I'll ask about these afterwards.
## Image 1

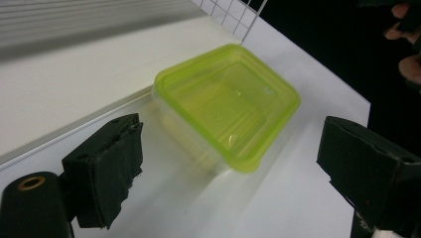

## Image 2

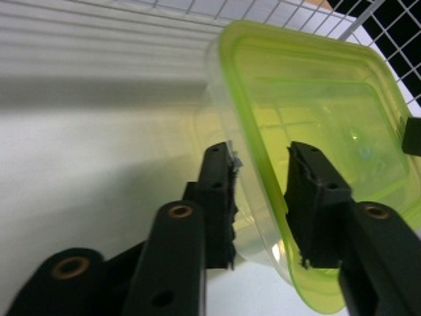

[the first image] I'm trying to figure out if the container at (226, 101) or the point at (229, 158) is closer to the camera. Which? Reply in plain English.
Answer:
From the camera's viewpoint, the closer of the container at (226, 101) and the point at (229, 158) is the point at (229, 158).
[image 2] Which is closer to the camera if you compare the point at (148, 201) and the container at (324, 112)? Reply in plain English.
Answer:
Of the point at (148, 201) and the container at (324, 112), the one in front from the camera's view is the point at (148, 201).
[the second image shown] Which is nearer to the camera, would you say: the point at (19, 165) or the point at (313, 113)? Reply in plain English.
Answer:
Out of the point at (19, 165) and the point at (313, 113), closest to the camera is the point at (19, 165).
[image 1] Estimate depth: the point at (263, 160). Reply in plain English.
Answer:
The estimated depth of the point at (263, 160) from the camera is 0.24 meters.
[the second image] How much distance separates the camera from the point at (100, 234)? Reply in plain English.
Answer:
The point at (100, 234) appears at a camera distance of 0.11 meters.
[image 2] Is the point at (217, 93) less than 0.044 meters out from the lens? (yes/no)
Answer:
No
